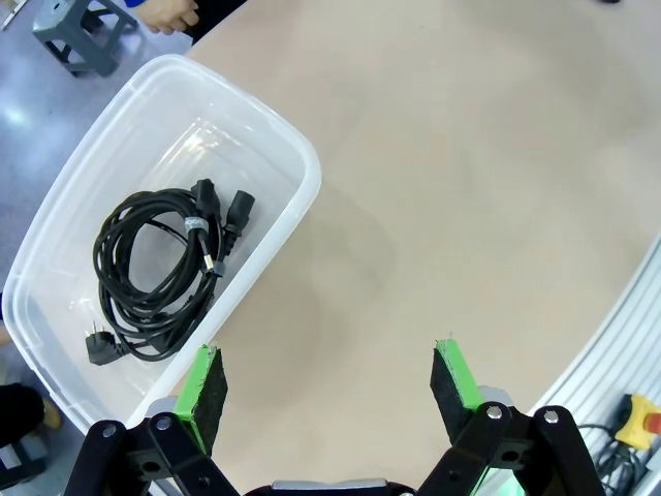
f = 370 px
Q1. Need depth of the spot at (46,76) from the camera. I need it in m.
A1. 1.464 m, roughly.

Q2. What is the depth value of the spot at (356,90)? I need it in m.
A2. 0.390 m, roughly.

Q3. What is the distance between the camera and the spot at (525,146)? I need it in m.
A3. The spot at (525,146) sits about 0.371 m away.

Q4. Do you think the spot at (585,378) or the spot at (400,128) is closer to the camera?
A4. I'd say the spot at (400,128).

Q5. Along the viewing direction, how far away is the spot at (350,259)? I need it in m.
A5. Around 0.377 m.

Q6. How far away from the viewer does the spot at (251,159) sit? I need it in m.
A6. The spot at (251,159) sits about 0.380 m away.

